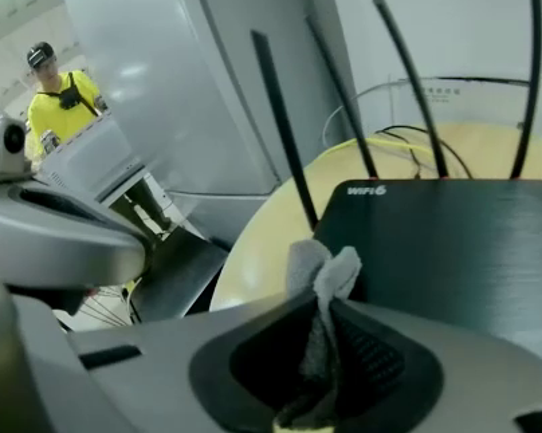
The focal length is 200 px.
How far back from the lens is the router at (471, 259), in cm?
10.0 cm
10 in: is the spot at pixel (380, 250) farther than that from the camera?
no
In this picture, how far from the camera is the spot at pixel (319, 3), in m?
0.435 m
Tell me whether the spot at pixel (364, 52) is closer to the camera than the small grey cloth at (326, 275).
no
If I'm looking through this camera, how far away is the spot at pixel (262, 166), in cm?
39.0 cm
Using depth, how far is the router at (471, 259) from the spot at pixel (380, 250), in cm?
7.1 cm
